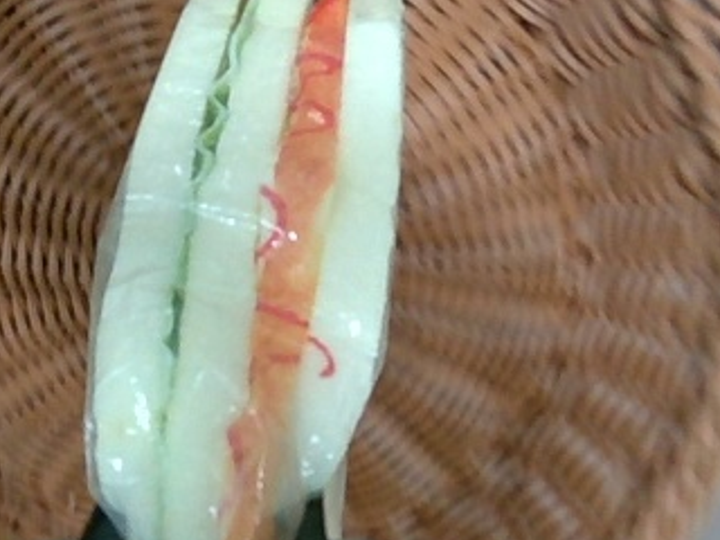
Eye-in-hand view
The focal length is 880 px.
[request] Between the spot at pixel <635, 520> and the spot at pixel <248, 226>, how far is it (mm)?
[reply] The spot at pixel <248, 226> and the spot at pixel <635, 520> sit about 161 mm from each other.
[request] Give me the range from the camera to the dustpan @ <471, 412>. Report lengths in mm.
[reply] I can't tell, because I don't see any dustpan.
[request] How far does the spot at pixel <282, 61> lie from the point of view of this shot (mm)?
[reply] The camera is separated from the spot at pixel <282, 61> by 159 mm.
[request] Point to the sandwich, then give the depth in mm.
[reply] <246, 325>, 139 mm
